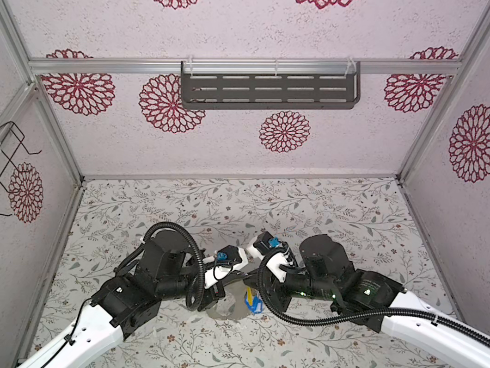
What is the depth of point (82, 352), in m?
0.464
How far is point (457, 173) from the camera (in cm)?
100.8
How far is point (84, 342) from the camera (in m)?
0.468
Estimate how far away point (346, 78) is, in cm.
95.6
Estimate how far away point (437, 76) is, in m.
0.993
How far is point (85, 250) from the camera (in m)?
1.053
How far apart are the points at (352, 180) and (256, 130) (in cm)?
39.8
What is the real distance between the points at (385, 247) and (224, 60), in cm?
72.8
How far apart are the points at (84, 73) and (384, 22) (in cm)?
81.9
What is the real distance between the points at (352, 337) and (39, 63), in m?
1.102
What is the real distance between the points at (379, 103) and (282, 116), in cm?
30.1
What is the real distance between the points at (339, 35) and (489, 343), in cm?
78.1
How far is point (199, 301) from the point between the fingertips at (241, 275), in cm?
10.6
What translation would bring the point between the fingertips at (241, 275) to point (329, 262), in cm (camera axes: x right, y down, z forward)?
13.3, -5.0, -15.7
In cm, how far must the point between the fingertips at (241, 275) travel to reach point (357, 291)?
23.9
